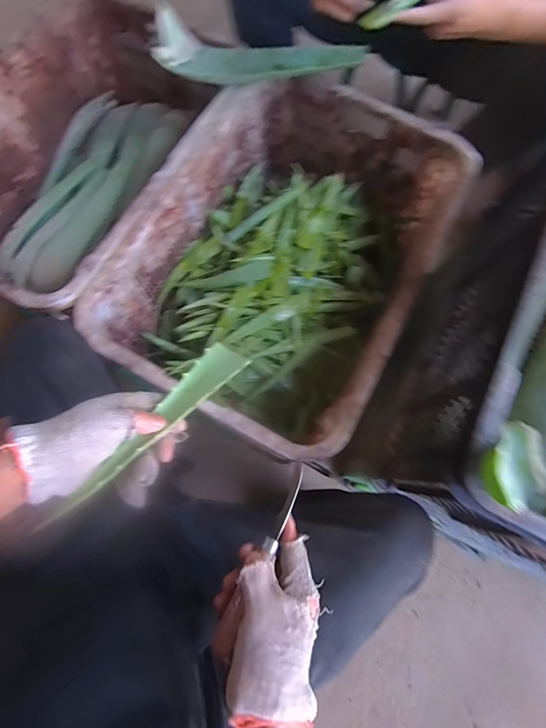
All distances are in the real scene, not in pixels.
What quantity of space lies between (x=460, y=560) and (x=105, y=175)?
125.6 cm

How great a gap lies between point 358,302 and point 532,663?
0.86 meters

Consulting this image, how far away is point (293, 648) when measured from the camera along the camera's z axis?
0.25 m

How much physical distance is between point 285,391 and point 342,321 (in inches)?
6.83

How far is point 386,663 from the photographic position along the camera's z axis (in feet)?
2.49

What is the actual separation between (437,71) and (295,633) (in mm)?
1204

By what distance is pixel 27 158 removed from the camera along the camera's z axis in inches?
33.53

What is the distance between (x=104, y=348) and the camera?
55.3 cm

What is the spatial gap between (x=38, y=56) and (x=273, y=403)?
2.927 feet

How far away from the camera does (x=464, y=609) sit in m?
0.78

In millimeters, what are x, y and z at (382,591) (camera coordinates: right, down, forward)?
(125, 261, 405)

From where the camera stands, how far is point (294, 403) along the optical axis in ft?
2.26

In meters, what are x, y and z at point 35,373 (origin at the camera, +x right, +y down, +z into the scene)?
(-0.354, 0.015, 0.528)

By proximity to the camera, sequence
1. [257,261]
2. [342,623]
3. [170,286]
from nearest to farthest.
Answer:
[342,623], [257,261], [170,286]

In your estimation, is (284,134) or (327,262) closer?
(327,262)

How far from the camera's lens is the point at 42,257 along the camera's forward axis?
2.617 ft

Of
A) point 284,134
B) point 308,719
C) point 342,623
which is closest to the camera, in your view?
point 308,719

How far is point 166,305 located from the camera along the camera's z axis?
2.514 ft

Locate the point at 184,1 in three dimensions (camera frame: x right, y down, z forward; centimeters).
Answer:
(-31.9, -131.3, 128.2)

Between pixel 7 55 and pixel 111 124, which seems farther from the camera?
pixel 111 124

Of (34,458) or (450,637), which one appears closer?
(34,458)

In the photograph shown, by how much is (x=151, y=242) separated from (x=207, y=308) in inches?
5.99

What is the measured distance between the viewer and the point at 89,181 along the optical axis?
34.43 inches
